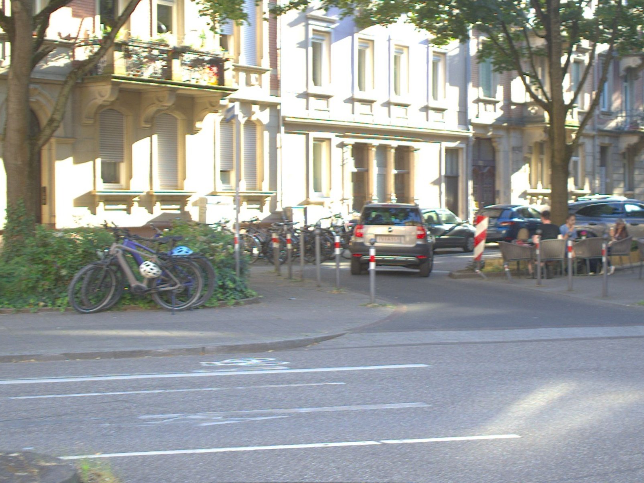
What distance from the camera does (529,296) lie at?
2362 cm

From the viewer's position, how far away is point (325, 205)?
4241cm

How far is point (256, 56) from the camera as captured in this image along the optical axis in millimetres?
40262

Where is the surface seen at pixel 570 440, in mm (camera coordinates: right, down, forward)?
(1593, 1272, 8885)

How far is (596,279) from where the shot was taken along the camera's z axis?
27257 mm

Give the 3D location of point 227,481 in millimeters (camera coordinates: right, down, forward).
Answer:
(-517, 1298, 7516)

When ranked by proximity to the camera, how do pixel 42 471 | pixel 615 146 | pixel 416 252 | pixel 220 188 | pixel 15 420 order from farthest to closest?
pixel 615 146 > pixel 220 188 > pixel 416 252 > pixel 15 420 > pixel 42 471

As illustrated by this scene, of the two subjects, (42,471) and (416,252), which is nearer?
(42,471)

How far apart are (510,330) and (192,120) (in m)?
21.6

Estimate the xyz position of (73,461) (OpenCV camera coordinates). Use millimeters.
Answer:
(-1408, 1237, 7796)

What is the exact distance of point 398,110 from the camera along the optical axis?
4675 centimetres

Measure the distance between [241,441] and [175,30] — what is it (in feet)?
102

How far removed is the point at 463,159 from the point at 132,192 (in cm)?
1842

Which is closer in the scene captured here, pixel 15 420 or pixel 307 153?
pixel 15 420

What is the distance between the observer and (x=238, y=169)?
1669 inches

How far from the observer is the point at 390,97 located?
46.1 meters

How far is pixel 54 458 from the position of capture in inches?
314

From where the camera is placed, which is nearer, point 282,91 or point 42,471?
point 42,471

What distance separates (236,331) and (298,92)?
25.4 m

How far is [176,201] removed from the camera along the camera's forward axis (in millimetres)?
37178

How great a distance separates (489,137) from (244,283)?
33.9 metres

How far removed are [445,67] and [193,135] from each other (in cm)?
1502

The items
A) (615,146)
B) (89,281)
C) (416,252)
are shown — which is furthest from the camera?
(615,146)
